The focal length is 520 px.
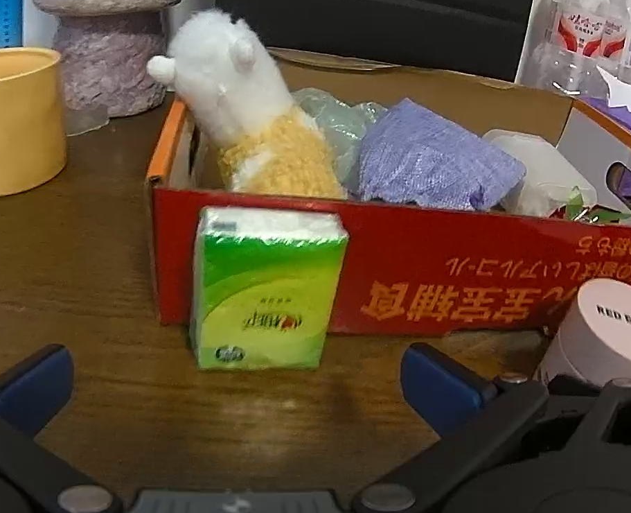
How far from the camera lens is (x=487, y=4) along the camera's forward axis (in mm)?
366

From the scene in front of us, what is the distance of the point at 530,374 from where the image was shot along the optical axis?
0.752ft

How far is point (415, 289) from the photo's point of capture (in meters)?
0.22

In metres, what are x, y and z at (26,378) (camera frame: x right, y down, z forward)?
(-0.063, 0.028, 0.101)

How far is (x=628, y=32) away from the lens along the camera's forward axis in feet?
1.49

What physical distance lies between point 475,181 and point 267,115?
0.12 meters

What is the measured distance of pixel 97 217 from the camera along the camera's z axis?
28.1cm

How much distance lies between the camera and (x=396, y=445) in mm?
188

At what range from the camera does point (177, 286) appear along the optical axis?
0.20 meters

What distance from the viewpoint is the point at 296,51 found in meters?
0.37

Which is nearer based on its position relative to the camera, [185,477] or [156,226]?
[185,477]

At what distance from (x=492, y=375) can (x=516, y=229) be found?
0.227 feet

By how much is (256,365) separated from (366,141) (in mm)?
154

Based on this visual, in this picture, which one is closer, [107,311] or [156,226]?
[156,226]

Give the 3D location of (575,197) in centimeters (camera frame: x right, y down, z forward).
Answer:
(17.1, -3.5, 30.5)

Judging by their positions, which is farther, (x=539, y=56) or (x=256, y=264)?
(x=539, y=56)

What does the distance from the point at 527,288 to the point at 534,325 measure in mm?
30
